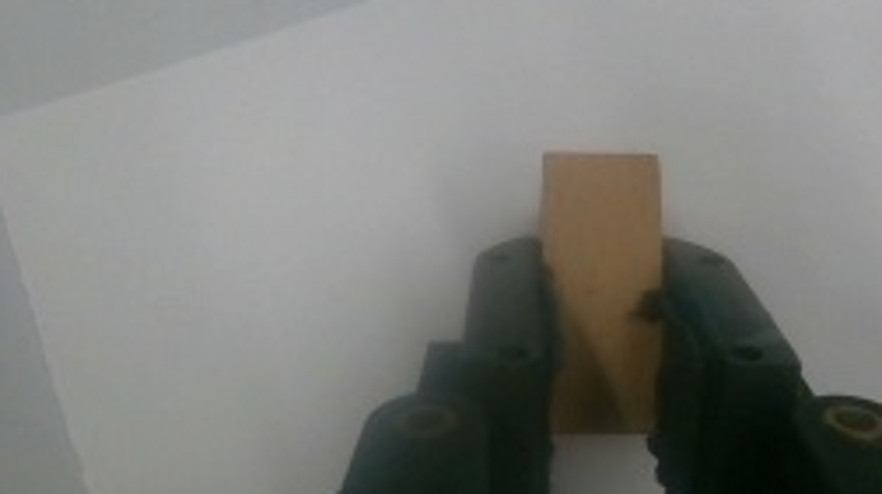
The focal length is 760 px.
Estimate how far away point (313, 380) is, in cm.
11.1
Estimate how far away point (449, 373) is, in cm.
8.1
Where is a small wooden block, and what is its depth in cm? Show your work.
Location: (600, 275)
Edges: (602, 155), (602, 432)
Apparent size = 432 − 155 = 277 px
Physical size ≈ 3.4 cm
Depth = focal length × physical size ÷ apparent size = 760 × 3.4 ÷ 277 = 9.3 cm
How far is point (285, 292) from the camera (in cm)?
11.4
